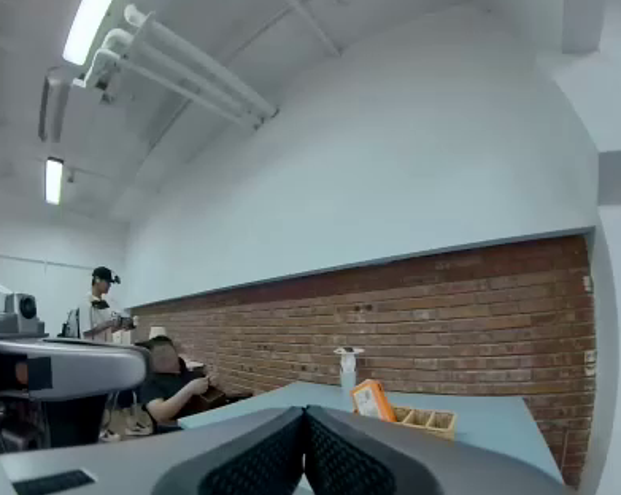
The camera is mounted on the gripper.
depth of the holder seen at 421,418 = 22.2 inches
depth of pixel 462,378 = 33.8 inches
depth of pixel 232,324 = 72.5 inches
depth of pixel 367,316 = 47.7 inches
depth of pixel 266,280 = 60.7 inches
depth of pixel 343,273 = 53.5 inches
